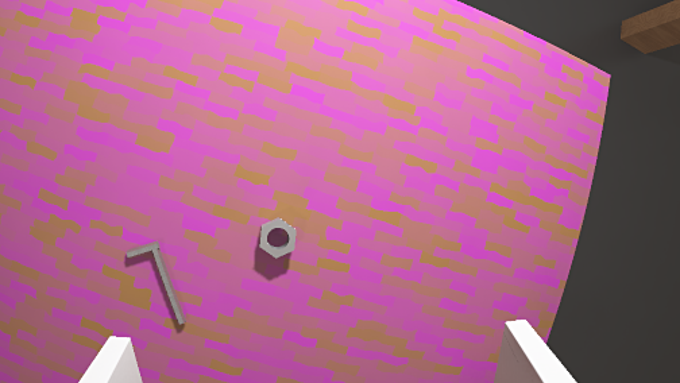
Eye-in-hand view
How far must the arm move sideways so the gripper is aligned with the nut at (282, 248)? (Unit: mm)
21 to the left
Tell me which way, left or right, the TCP should go for the spot at pixel (88, 126).
left
What's the approach-axis offset to the hex key at (162, 273) from the fingertips? (Unit: mm) Leave out the unit.
221
